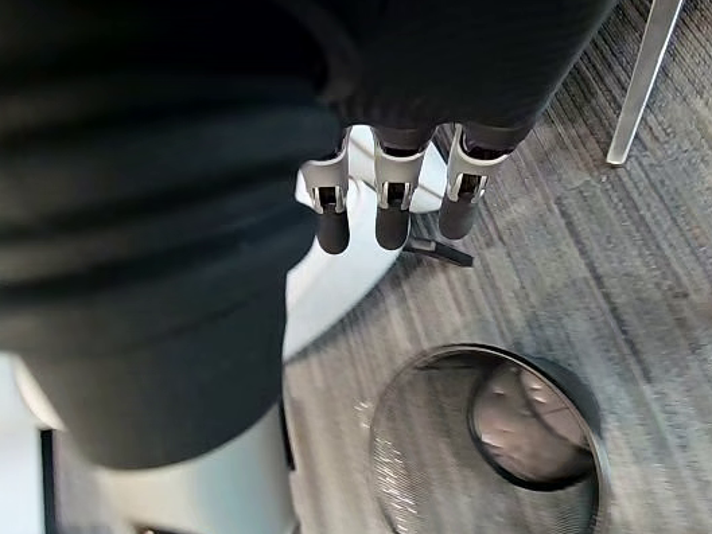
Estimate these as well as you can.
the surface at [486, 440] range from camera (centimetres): 55.7
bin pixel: [494, 460]
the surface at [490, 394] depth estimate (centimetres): 56.3
